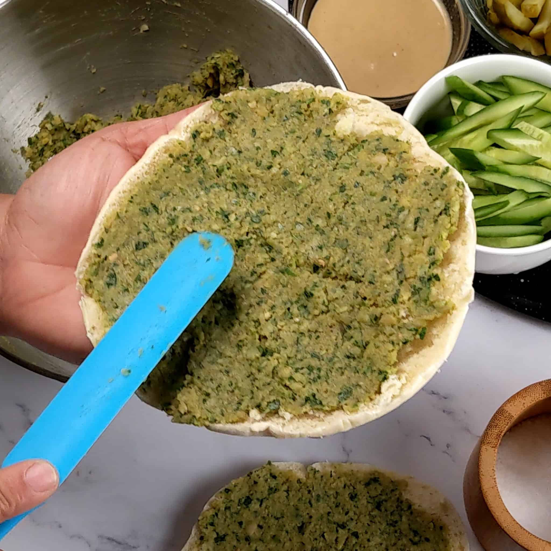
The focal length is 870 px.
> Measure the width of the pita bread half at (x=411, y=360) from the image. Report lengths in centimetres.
approx. 15.8 cm
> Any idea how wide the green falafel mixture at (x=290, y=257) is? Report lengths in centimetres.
approx. 16.2 cm
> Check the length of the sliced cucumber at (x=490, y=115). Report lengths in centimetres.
approx. 6.6 cm
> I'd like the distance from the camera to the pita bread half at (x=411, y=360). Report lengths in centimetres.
approx. 36.9 cm
